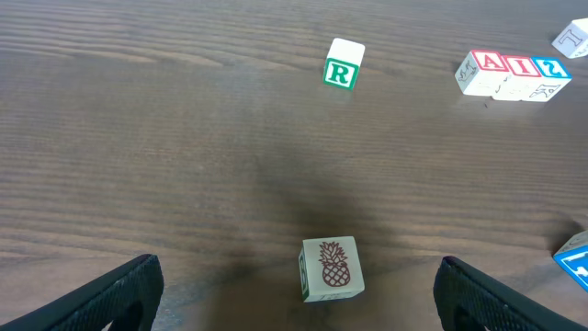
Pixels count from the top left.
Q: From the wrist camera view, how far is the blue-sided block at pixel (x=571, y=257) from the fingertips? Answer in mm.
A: 211 mm
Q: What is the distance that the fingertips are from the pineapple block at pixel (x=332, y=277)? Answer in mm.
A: 69 mm
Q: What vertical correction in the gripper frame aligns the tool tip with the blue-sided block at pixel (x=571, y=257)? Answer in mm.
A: 69 mm down
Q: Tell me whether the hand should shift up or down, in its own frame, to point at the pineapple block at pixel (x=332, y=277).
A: down
